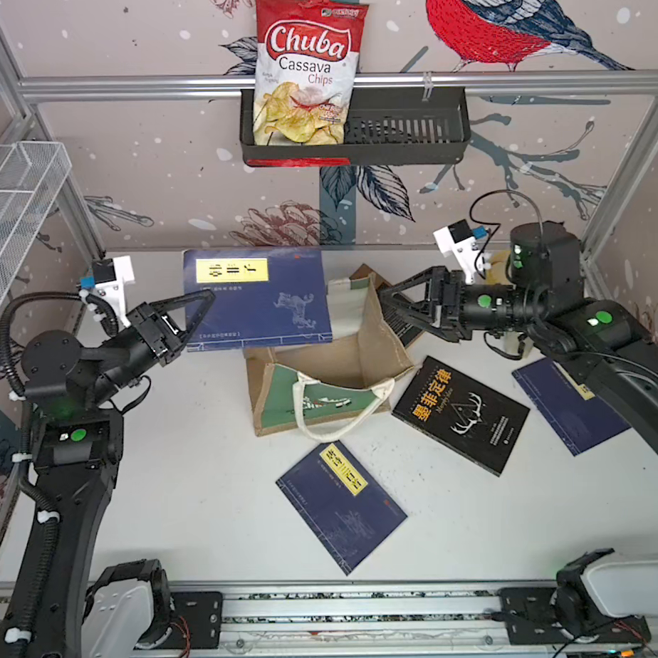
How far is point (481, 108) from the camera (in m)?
1.013
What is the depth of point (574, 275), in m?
0.553
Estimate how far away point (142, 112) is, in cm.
101.5
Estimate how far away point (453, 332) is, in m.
0.637
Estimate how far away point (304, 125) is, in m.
0.878
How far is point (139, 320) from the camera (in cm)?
58.7
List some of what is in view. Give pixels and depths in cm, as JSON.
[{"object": "black book with gold title", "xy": [477, 420], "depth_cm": 93.5}, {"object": "black wire basket shelf", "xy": [386, 125], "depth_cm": 108.7}, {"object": "red Chuba cassava chips bag", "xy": [304, 82], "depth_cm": 86.3}]
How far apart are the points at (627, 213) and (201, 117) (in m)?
0.936
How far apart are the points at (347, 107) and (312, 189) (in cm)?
28.2
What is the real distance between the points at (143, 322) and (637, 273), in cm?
102.0
